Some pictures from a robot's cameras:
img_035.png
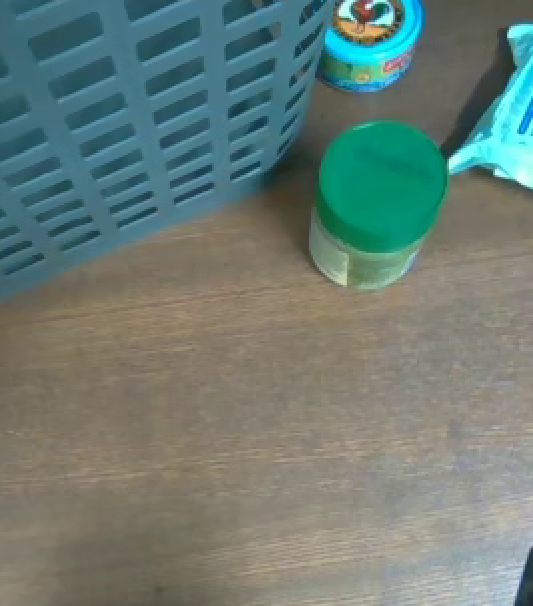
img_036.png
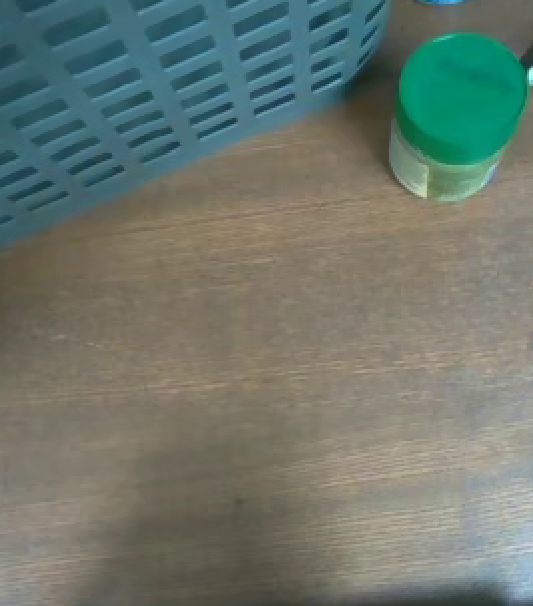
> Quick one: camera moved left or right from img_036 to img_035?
right
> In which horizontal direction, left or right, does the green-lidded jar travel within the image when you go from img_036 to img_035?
left
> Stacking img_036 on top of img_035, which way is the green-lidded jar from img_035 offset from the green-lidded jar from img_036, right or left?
left
